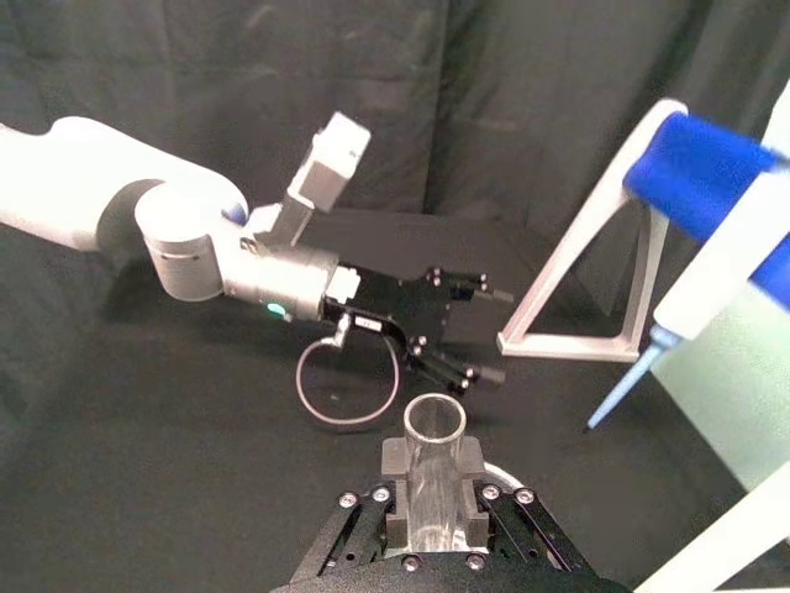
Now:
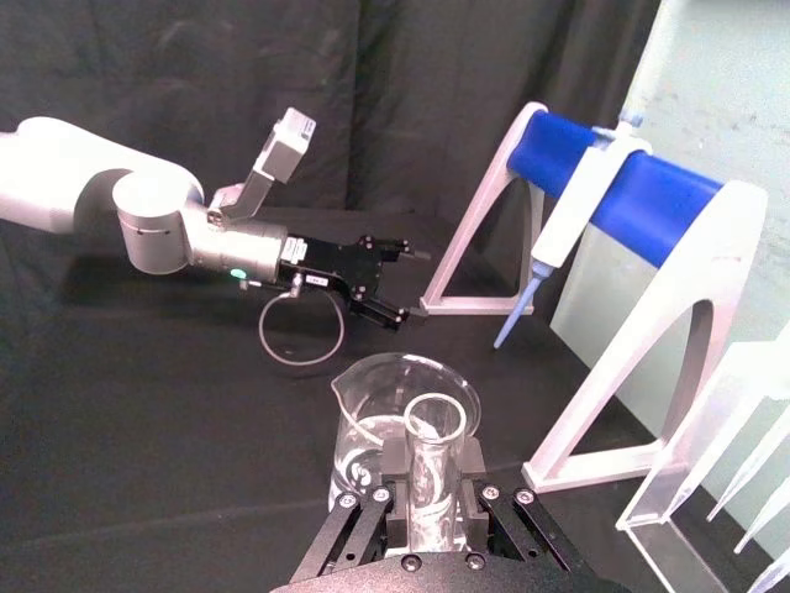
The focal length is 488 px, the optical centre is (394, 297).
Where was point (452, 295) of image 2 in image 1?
[538, 332]
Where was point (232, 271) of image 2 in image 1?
[269, 305]
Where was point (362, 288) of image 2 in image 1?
[422, 339]
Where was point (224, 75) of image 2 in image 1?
[296, 64]
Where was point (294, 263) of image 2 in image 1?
[341, 302]
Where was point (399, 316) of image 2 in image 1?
[466, 380]
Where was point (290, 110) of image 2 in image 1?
[338, 119]
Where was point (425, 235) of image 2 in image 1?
[510, 247]
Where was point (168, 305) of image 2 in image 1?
[211, 326]
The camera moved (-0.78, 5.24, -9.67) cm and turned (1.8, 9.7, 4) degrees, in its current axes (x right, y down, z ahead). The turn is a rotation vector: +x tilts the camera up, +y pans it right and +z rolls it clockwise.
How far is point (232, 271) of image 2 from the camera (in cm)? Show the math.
In image 1: (269, 305)
Lens distortion: small
Corrected for the turn = (269, 305) rotated by (-1.8, -9.7, -4) degrees = (177, 334)
Parallax in y = 334 - 271 = 63 px
Pixels from centre = 334 - 297 = 37 px
Depth = (focal length * move down - pixels from centre * move ahead) / parallax = (488 * 5.24 - 37 * (-9.67)) / 63 = (2557.12 - (-357.79)) / 63 = 2914.91 / 63 = 46.3 cm
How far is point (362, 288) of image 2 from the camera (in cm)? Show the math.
In image 1: (422, 339)
Lens distortion: small
Corrected for the turn = (422, 339) rotated by (-1.8, -9.7, -4) degrees = (343, 356)
Parallax in y = 356 - 288 = 68 px
Pixels from centre = 356 - 297 = 59 px
Depth = (focal length * move down - pixels from centre * move ahead) / parallax = (488 * 5.24 - 59 * (-9.67)) / 68 = (2557.12 - (-570.53)) / 68 = 3127.65 / 68 = 46.0 cm
